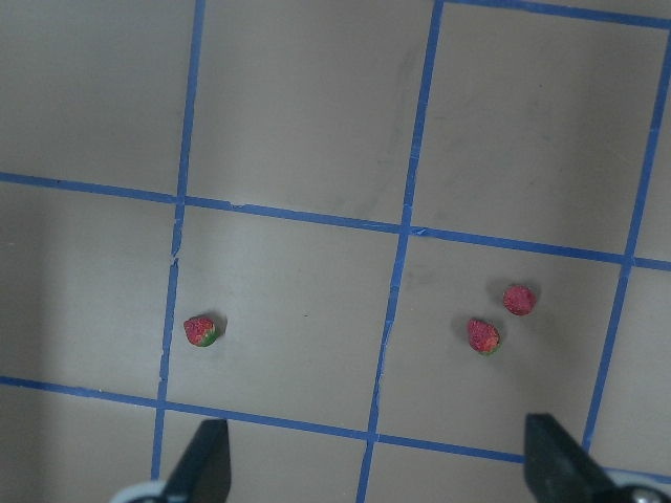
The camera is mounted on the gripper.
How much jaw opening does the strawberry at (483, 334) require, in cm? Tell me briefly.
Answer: The strawberry at (483, 334) is approximately 3.0 cm in width.
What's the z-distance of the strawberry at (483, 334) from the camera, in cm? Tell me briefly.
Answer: Looking through the camera, the strawberry at (483, 334) is about 50.2 cm away.
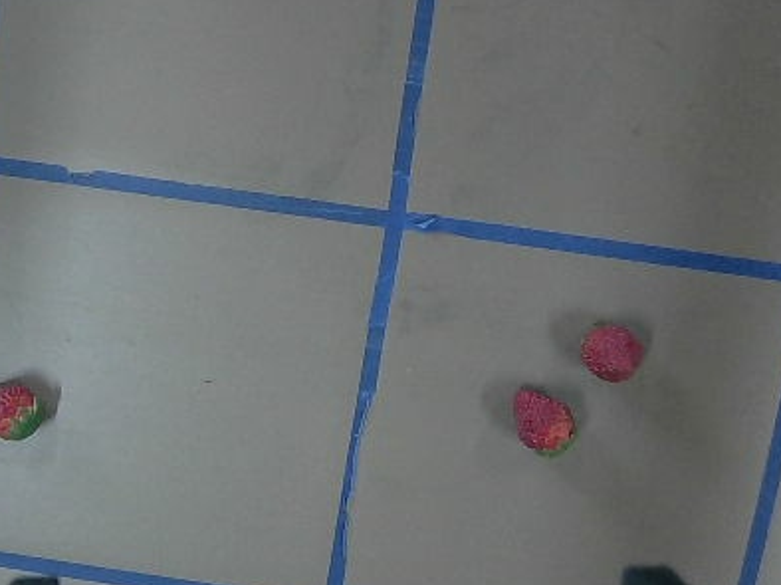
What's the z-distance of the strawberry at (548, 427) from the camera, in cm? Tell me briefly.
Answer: Looking through the camera, the strawberry at (548, 427) is about 50.0 cm away.
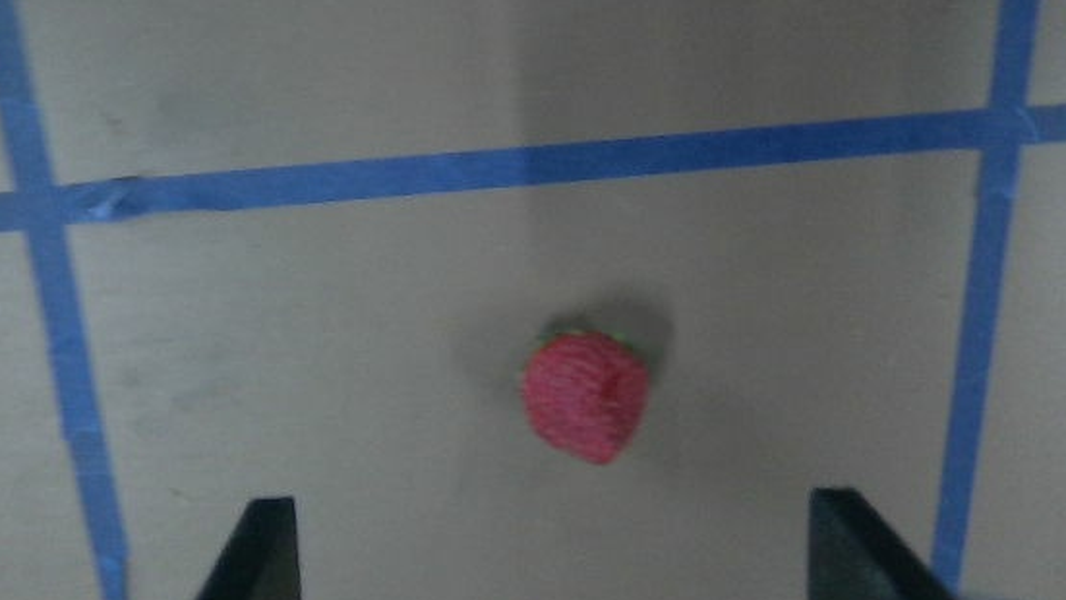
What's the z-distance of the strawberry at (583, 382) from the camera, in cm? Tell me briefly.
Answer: Looking through the camera, the strawberry at (583, 382) is about 21.0 cm away.
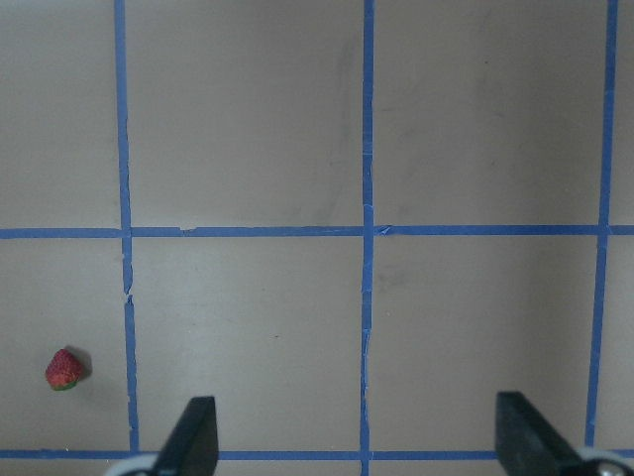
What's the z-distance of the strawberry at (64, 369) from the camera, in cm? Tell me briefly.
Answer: Looking through the camera, the strawberry at (64, 369) is about 45.2 cm away.
